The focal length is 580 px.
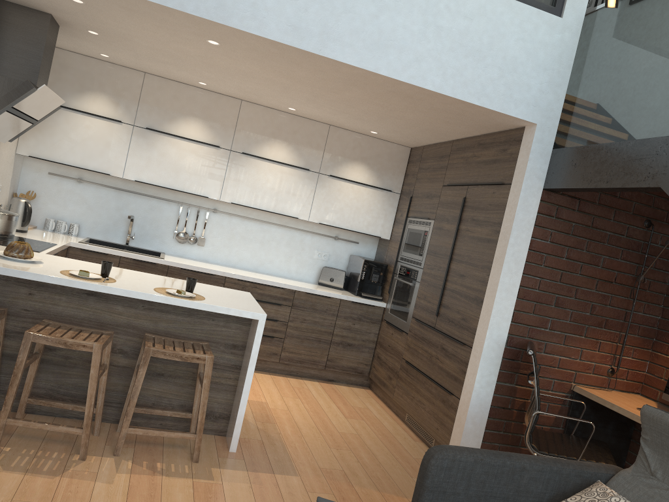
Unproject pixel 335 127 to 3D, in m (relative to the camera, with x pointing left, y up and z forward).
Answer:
(-0.01, 1.18, 5.56)

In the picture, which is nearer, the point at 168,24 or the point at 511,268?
the point at 168,24

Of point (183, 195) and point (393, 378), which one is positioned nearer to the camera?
point (393, 378)

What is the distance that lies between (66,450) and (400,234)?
350cm

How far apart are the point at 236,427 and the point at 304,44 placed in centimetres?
228

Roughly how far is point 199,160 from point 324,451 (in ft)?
9.29

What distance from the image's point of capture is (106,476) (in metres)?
2.85

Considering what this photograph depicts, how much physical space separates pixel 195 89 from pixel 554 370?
3770mm

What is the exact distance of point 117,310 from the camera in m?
3.42

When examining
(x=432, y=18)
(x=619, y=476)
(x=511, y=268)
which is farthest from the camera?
(x=511, y=268)

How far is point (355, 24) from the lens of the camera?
11.2ft

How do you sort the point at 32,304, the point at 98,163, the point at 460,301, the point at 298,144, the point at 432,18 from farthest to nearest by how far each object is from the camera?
the point at 298,144 → the point at 98,163 → the point at 460,301 → the point at 432,18 → the point at 32,304

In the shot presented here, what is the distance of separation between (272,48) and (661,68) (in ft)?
7.14

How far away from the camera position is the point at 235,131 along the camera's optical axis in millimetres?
5316

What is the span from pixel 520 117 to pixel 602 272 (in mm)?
1241

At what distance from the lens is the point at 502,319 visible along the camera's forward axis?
3863 mm

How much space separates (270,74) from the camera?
162 inches

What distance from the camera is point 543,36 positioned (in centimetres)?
374

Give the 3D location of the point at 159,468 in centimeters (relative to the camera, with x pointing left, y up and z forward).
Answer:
(92, -114, 305)

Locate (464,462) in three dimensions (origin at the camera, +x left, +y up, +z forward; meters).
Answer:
(-0.54, -0.87, 2.38)

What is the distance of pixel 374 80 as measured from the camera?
365 cm

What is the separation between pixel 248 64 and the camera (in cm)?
397

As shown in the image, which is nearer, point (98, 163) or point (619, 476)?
point (619, 476)
